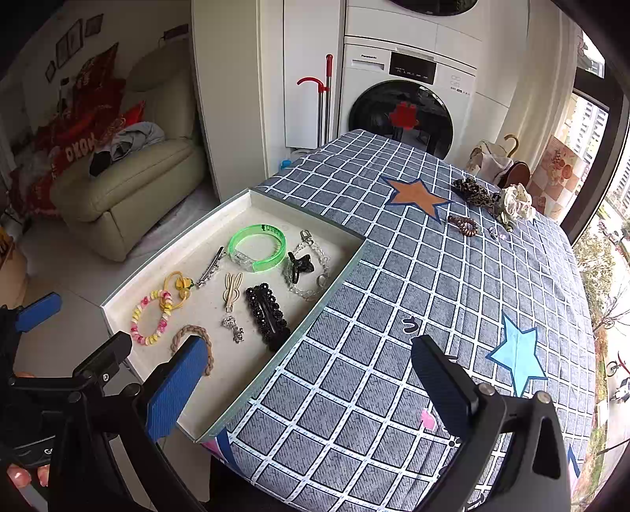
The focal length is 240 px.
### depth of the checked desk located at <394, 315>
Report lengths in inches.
It's about 10.5 in away.

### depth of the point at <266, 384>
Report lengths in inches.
It's about 8.5 in away.

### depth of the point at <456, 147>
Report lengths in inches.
It's about 35.2 in away.

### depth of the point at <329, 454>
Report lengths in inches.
It's about 6.8 in away.

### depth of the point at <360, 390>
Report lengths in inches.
It's about 8.4 in away.

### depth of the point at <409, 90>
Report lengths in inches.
It's about 29.7 in away.

